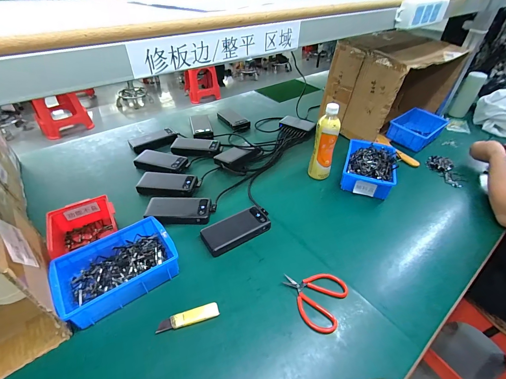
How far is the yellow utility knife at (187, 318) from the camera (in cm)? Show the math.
Edges: (155, 330), (218, 310)
Actual span parallel to the image plane ≈ 11.7 cm
Apparent span = √((218 - 155)² + (330 - 310)²) = 66 px
Focal length ≈ 260 px
Depth = focal length · actual span / apparent span = 260 · 11.7 / 66 = 46.1 cm
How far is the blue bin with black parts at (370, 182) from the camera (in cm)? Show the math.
Edges: (343, 166), (397, 178)
Actual span parallel to the image plane ≈ 16.2 cm
Apparent span = √((397 - 343)² + (178 - 166)²) = 55 px
Depth = focal length · actual span / apparent span = 260 · 16.2 / 55 = 76.6 cm
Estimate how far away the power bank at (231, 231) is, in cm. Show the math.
Edges: (205, 245), (266, 214)
Actual span parallel to the image plane ≈ 15.8 cm
Apparent span = √((266 - 205)² + (245 - 214)²) = 68 px
Depth = focal length · actual span / apparent span = 260 · 15.8 / 68 = 60.4 cm
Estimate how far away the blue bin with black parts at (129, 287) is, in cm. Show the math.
Edges: (52, 301), (175, 245)
Actual span parallel to the image plane ≈ 26.2 cm
Apparent span = √((175 - 52)² + (301 - 245)²) = 135 px
Depth = focal length · actual span / apparent span = 260 · 26.2 / 135 = 50.5 cm
